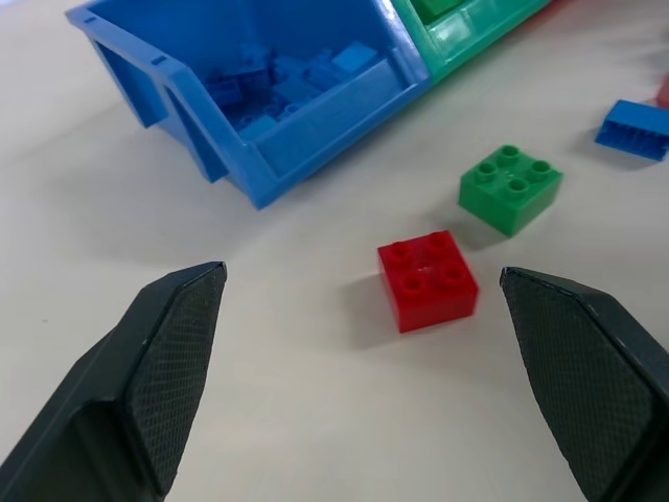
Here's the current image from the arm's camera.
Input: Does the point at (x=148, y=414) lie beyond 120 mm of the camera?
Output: no
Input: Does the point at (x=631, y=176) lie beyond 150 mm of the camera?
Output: yes
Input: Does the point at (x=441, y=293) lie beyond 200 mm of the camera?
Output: no
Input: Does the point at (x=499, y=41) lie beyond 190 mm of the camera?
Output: yes
